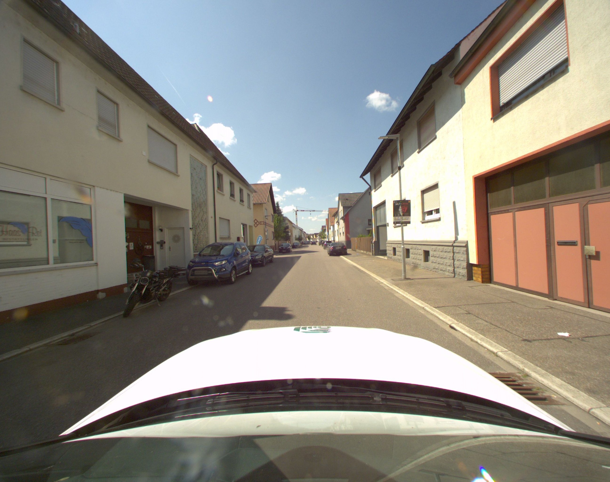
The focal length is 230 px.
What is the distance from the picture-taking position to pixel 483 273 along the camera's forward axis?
6709mm

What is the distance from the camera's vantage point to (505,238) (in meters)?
6.12

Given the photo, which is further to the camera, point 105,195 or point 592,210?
point 105,195

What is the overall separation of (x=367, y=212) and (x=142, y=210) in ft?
96.8

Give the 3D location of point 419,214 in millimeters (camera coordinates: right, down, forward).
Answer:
(5058, -1141, 10481)

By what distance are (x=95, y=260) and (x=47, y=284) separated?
130cm

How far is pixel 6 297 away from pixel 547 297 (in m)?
11.4

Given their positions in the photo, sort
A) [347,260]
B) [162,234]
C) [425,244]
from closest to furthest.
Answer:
[425,244] → [162,234] → [347,260]

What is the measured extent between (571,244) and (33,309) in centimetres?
1148

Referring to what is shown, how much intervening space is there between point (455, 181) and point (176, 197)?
11517 mm

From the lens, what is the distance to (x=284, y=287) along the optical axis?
7.68m

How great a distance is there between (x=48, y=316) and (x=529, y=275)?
1132 cm

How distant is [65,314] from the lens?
18.0 feet

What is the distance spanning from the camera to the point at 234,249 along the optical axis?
9.73 meters

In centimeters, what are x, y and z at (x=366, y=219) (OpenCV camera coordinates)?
(885, -305, 3506)

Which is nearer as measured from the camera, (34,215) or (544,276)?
(544,276)

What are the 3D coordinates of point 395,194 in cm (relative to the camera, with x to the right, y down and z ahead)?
(512, -262, 1353)

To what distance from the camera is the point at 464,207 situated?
7.25 meters

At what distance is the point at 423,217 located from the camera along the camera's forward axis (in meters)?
10.2

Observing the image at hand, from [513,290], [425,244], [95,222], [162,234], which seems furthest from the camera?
[162,234]

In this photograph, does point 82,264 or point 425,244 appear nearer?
point 82,264

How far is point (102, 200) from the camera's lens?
6.94 metres

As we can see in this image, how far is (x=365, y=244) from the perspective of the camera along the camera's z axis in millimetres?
22411
